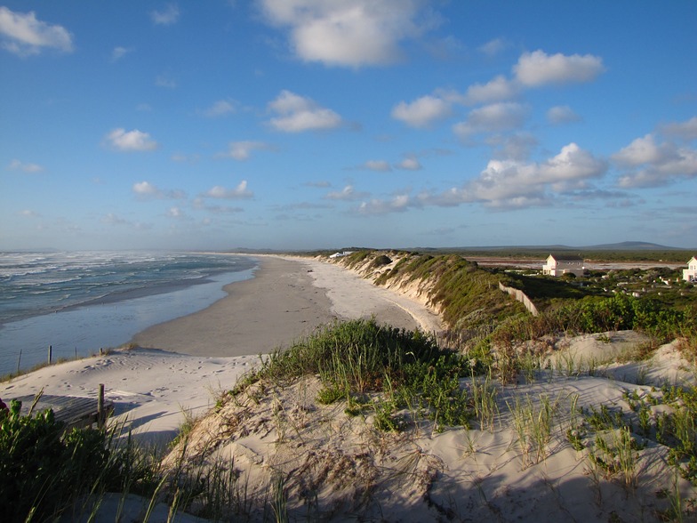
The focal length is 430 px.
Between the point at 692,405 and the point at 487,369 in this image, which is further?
the point at 487,369

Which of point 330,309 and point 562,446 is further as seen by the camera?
point 330,309

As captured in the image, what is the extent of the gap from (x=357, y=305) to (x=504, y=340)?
1994 cm

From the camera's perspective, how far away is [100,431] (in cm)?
383

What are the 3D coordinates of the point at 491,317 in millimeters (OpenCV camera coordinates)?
(5133, 1999, 15547)

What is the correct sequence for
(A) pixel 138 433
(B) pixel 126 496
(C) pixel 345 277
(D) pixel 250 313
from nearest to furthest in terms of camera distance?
1. (B) pixel 126 496
2. (A) pixel 138 433
3. (D) pixel 250 313
4. (C) pixel 345 277

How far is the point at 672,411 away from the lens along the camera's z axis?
4.38 m

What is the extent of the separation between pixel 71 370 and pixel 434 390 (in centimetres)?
1391

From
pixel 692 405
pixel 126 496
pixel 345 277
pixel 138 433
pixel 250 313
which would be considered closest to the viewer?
pixel 126 496

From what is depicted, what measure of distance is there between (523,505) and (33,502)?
3.56 m

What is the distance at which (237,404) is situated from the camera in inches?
219

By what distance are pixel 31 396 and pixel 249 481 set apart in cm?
935

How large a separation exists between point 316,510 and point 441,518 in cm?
103

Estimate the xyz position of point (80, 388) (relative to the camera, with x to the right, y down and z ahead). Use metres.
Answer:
(-7.86, 3.71, 12.67)

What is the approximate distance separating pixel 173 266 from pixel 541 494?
8136 centimetres

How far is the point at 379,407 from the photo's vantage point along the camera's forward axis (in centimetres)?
473

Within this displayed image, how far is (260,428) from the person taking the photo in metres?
4.93

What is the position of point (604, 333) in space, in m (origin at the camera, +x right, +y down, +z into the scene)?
(4.94, 1.38, 8.33)

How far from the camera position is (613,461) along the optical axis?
3625mm

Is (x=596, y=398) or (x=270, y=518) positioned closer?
(x=270, y=518)

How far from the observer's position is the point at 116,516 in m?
2.95

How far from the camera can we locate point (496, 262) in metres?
66.4

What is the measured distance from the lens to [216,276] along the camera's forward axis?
56.8 metres
